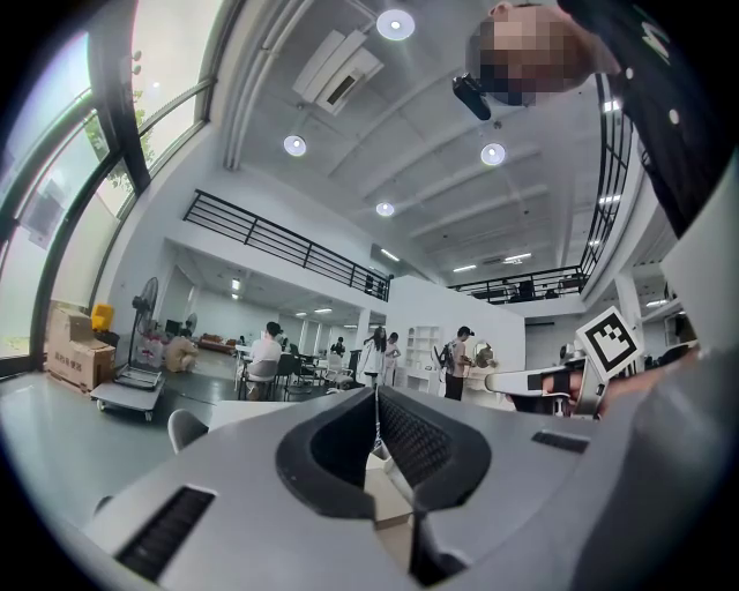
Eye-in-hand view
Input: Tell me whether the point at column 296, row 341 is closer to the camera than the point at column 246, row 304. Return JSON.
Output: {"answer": false}
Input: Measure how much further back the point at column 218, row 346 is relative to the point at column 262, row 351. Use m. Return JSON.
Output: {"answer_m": 3.31}
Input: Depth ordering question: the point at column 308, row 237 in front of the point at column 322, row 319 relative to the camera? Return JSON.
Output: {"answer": true}
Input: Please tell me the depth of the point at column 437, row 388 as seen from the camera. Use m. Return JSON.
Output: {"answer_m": 3.68}
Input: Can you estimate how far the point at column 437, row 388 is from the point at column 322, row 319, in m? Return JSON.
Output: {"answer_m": 5.32}
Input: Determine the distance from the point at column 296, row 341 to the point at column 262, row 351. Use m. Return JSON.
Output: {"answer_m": 5.69}
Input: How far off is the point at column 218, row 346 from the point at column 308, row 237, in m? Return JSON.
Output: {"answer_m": 5.66}
